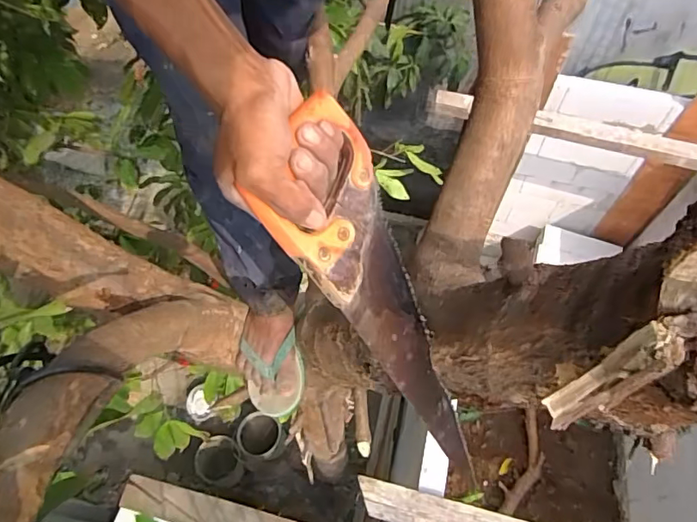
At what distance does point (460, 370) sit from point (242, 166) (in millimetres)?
272

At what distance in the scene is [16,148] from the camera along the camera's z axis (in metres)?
2.240

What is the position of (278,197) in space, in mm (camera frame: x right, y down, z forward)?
(-51, -46, 376)

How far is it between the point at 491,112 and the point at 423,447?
179.0 cm

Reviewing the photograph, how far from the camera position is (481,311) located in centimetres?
45.2

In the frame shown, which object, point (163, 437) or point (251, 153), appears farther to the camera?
point (163, 437)

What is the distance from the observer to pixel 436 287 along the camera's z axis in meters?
0.548

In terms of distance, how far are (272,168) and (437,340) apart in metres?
0.249

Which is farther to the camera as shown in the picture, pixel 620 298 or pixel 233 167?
pixel 233 167

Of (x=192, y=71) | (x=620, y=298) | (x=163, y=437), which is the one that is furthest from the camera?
(x=163, y=437)

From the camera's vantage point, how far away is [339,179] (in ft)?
1.443

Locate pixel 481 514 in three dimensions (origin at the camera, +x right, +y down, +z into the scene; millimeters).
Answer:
(489, 930, 1891)

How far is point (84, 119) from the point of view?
2.472 meters

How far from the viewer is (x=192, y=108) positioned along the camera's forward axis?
1.869 feet

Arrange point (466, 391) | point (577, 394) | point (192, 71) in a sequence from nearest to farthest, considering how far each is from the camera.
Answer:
point (577, 394) < point (192, 71) < point (466, 391)

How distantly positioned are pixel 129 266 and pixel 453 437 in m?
0.574

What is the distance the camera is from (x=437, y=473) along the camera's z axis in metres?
2.023

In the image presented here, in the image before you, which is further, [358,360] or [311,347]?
[311,347]

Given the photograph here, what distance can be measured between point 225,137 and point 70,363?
335 millimetres

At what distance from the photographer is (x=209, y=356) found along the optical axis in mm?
915

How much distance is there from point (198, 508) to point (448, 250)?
5.874 ft

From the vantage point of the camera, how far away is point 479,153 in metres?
0.555

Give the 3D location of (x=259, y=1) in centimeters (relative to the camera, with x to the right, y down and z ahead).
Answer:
(-11.4, -33.4, 66.9)
